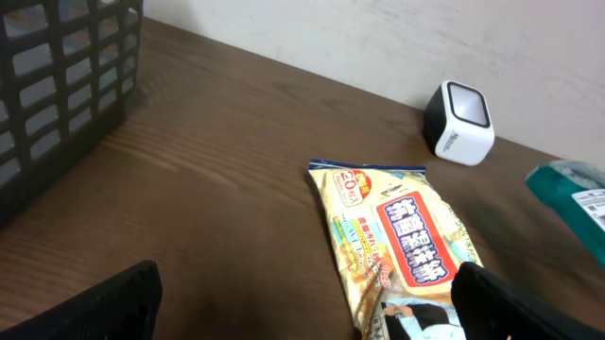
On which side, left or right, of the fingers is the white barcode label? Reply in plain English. I'm going with right.
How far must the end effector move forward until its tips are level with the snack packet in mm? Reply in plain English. 140 mm in the pointing direction.
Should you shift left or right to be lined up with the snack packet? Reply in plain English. That's right.
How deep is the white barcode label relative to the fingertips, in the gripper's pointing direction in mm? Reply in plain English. 139 mm more.
